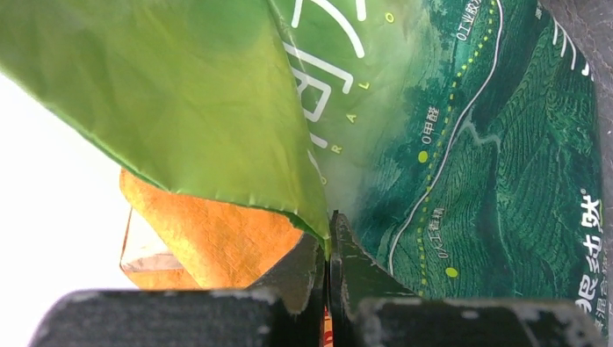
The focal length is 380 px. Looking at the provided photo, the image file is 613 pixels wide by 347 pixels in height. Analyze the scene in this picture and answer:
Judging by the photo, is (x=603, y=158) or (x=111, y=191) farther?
(x=111, y=191)

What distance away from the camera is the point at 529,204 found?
177 millimetres

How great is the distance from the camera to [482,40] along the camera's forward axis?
16.7 cm

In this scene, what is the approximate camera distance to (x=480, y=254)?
16.9 centimetres

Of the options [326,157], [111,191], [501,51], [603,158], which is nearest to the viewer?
[326,157]

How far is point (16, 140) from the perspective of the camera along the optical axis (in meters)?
0.466

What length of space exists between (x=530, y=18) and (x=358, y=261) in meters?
0.158

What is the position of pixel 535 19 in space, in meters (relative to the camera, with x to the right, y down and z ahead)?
(0.112, -0.075, 0.177)

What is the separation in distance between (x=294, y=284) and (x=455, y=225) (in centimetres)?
11.4

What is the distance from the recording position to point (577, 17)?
0.820ft

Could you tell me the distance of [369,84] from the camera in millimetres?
153

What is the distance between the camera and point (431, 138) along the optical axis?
0.544 feet

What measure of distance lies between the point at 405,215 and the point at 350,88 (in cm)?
6.1

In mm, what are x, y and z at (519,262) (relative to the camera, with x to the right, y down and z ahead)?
(100, 42, 170)

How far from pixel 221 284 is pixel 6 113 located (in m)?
0.370

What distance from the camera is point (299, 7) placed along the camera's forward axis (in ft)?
0.466

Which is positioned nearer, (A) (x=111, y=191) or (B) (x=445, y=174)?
(B) (x=445, y=174)

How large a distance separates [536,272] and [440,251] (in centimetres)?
4.8

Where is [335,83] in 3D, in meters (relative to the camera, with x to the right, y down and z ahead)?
(0.011, -0.036, 0.149)

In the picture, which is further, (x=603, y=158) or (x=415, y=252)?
(x=603, y=158)

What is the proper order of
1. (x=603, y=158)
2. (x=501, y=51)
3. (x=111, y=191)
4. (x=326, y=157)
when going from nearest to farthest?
(x=326, y=157) < (x=501, y=51) < (x=603, y=158) < (x=111, y=191)

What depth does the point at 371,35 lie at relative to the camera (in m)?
0.151

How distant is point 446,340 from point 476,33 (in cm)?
16.8
